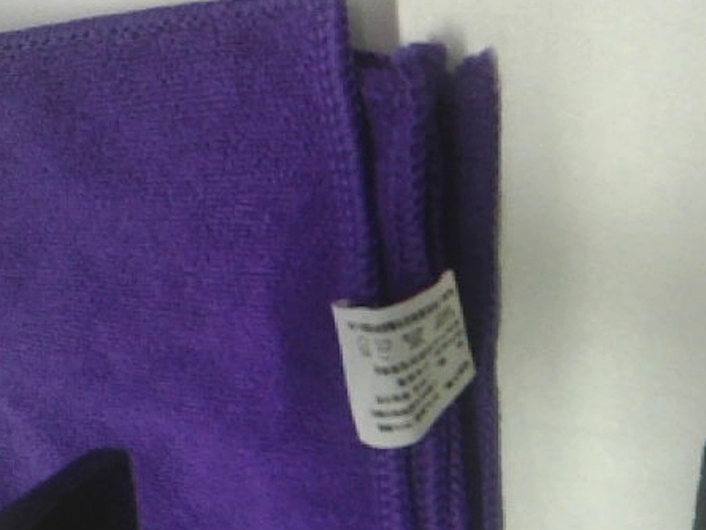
**How much lateral travel brings the tool tip in line with the purple towel seen at x=149, y=194? No need to be exact.**
Left: 5 cm.

**Along the approach direction, how far must the gripper still advance to reach the purple towel seen at x=149, y=194? No need to be exact.**
4 cm.

